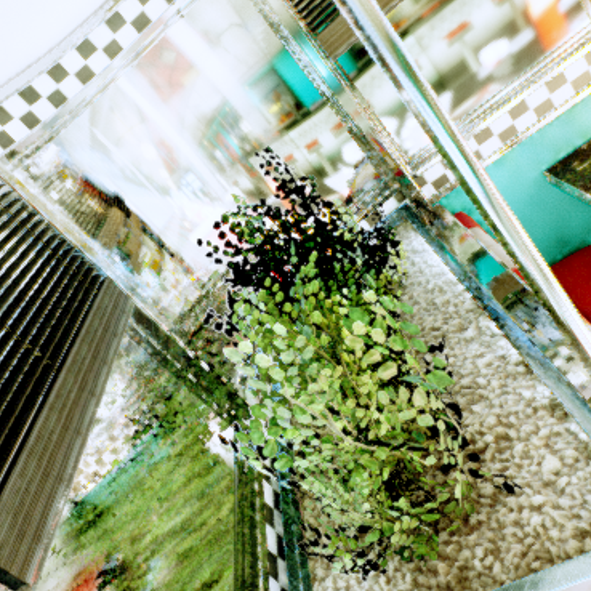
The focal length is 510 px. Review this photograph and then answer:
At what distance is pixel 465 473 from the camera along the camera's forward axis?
1.35 meters

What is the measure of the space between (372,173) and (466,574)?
1.77 metres

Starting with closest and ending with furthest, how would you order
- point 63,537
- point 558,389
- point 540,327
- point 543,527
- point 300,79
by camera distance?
point 63,537, point 543,527, point 558,389, point 540,327, point 300,79

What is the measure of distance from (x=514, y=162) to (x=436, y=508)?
183 centimetres

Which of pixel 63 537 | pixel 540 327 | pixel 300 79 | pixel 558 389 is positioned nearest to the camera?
pixel 63 537

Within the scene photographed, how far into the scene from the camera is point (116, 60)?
6.27 feet

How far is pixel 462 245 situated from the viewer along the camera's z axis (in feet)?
7.35

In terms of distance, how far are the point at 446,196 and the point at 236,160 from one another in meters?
1.03

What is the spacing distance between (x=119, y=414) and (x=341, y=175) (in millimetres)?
1630

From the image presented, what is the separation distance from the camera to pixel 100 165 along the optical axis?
6.22 feet

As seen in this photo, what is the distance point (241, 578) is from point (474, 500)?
632 millimetres

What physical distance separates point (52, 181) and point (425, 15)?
5.47ft

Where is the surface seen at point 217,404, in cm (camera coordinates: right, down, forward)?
(-29, 39, 180)

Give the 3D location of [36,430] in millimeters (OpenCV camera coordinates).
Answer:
(-510, 264, 934)

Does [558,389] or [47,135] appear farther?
[47,135]

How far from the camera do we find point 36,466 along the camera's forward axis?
886 millimetres

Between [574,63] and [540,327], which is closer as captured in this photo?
[540,327]

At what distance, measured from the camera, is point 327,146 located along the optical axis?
244 centimetres

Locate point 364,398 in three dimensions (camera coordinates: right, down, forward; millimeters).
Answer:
(137, 220, 1146)

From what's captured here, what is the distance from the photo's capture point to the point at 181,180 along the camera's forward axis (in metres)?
2.16

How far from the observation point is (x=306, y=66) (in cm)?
224

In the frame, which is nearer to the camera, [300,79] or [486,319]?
[486,319]

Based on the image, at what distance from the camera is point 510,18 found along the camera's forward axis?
229 cm
